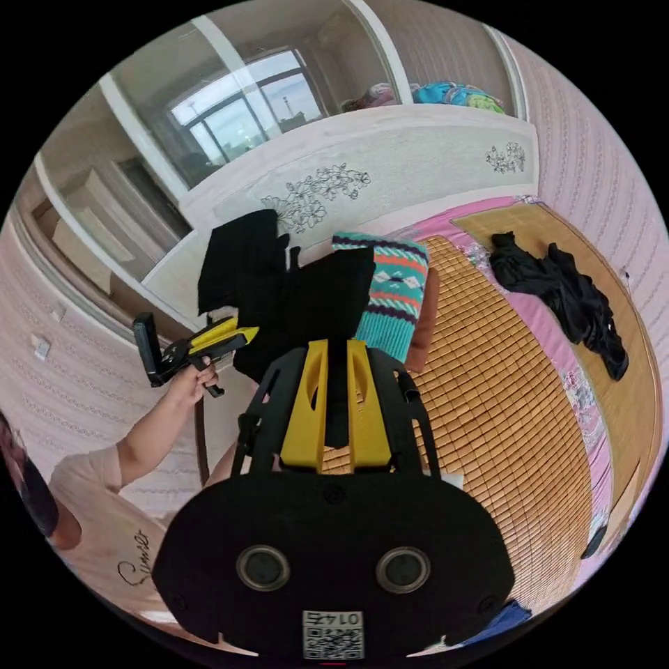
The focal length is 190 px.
What depth would a depth sensor at the camera report for the point at column 371, row 323? Answer in a sentence. Answer: I'd estimate 466mm.
